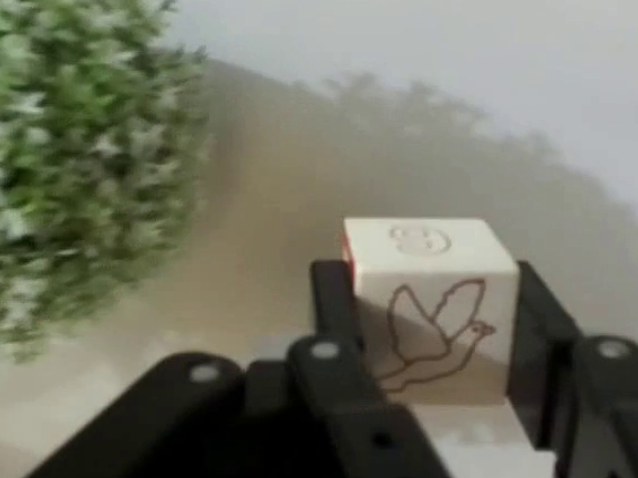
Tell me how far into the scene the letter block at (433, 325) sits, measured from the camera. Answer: 15.4 cm
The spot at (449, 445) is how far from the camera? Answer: 32.2 cm
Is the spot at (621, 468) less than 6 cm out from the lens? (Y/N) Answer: N
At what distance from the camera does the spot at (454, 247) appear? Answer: 16.2 cm
